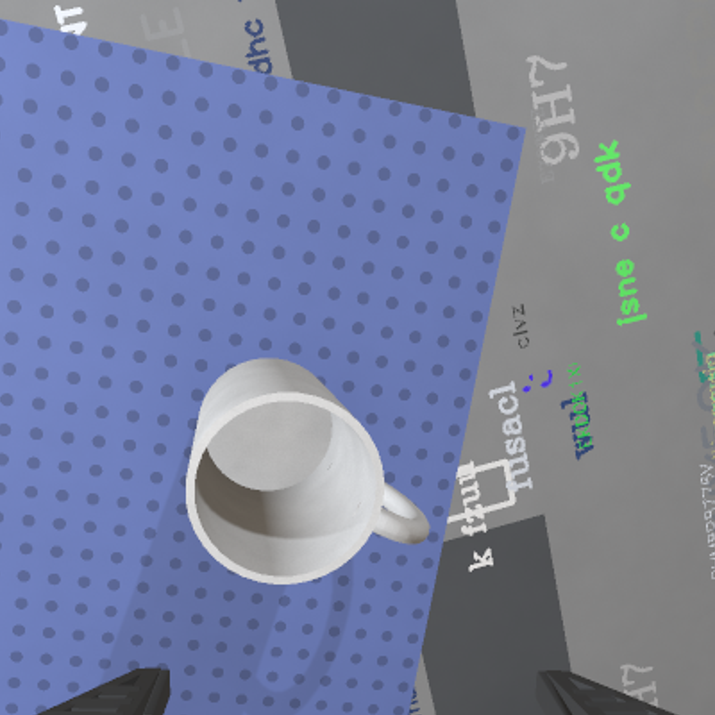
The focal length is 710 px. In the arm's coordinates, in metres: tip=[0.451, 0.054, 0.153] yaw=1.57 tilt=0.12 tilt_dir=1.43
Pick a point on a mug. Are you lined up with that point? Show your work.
Mug: pixel (288, 478)
Spot straight below the gripper: (279, 448)
Error right in the picture ≈ 0.004 m
Error up in the picture ≈ -0.015 m
Picture right, in the arm's axes = (cos(yaw), sin(yaw)) = (cos(1.57), sin(1.57)) = (0.001, 1.000)
Picture up, in the arm's axes = (-sin(yaw), cos(yaw)) = (-1.000, 0.001)
Move = error right × picture right + error up × picture up = 0.004 × (0.001, 1.000) + (-0.015) × (-1.000, 0.001) = (0.015, 0.004) m
Target = tip + move = (0.451, 0.054) + (0.015, 0.004) = (0.466, 0.058) m
Distance to move = √(0.015² + 0.004²) = 0.016 m
Lined up (within 0.02 m)? 0.016 < 0.02, so yes
